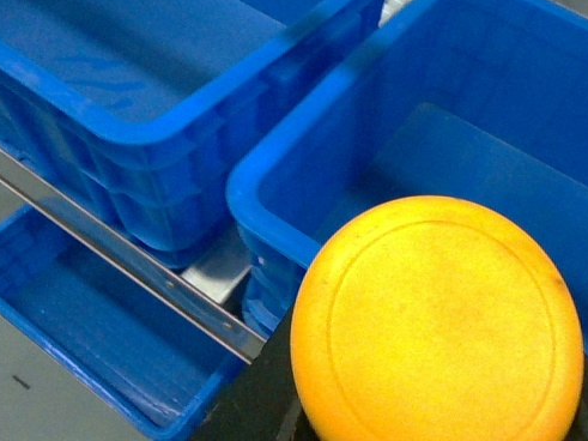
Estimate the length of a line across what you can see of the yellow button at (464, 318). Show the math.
Actual size ≈ 4.1 cm
Edge pixels: (292, 318), (577, 318)
Size in pixels = 577 − 292 = 285 px
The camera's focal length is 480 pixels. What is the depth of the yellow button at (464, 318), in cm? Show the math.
Depth = focal length × actual size / size in pixels = 480 × 4.1 / 285 = 6.9 cm
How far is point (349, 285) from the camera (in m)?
0.068
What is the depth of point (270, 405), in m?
0.063
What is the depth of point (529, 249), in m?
0.072
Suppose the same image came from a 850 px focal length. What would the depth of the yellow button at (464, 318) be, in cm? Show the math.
Depth = focal length × actual size / size in pixels = 850 × 4.1 / 285 = 12.2 cm
